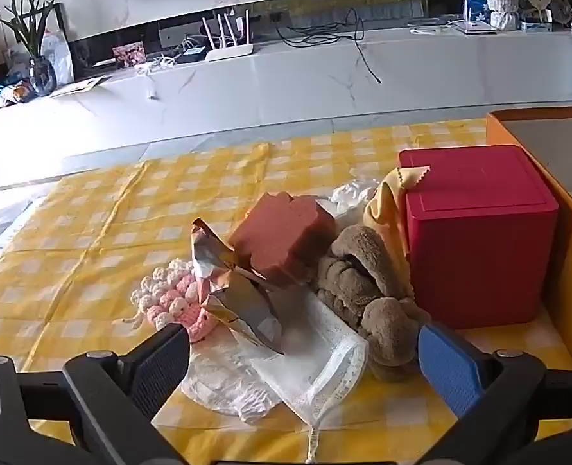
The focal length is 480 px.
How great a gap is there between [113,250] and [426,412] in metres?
0.412

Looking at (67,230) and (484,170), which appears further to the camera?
(67,230)

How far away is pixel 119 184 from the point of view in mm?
720

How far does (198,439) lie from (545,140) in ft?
1.533

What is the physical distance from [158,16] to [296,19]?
2.013ft

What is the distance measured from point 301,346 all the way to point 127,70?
190.3cm

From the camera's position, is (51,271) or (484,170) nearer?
(484,170)

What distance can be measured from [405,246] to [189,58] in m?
1.738

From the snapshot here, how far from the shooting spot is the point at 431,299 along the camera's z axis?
0.370m

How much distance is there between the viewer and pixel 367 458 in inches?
11.88

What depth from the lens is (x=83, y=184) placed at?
2.459 feet

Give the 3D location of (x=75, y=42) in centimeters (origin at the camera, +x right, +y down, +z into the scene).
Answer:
(-100.6, -88.8, 199.0)

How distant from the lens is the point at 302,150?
716 mm

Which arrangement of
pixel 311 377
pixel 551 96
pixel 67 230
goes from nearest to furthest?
1. pixel 311 377
2. pixel 67 230
3. pixel 551 96

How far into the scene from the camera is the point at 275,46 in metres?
1.831

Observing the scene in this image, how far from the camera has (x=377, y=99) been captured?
1.848 metres

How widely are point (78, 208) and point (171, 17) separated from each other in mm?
1564

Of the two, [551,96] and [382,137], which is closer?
[382,137]

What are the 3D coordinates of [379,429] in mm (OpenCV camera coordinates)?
(66, 142, 319)

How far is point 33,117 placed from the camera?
1907mm

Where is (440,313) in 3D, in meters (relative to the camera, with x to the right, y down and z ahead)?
(0.127, 0.068, 0.378)

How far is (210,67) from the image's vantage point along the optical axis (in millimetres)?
1802

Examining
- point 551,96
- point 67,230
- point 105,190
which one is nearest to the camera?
point 67,230
